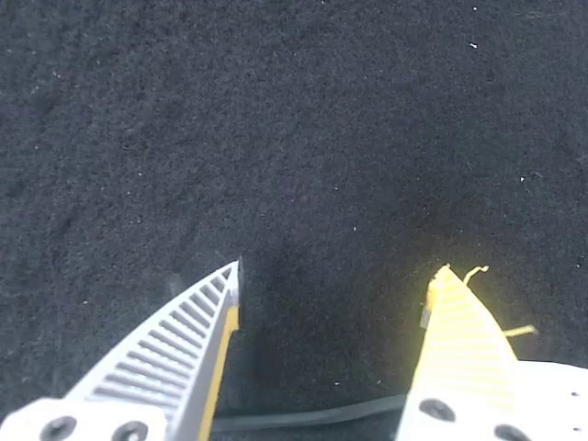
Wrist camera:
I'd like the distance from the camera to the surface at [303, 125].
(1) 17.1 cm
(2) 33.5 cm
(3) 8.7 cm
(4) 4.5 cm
(1) 17.1 cm
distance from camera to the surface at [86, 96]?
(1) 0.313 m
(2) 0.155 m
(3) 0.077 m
(2) 0.155 m
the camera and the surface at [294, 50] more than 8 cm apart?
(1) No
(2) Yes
(2) Yes
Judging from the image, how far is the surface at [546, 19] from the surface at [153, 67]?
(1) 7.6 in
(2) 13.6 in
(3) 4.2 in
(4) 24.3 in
(1) 7.6 in
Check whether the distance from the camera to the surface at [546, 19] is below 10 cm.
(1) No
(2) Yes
(1) No
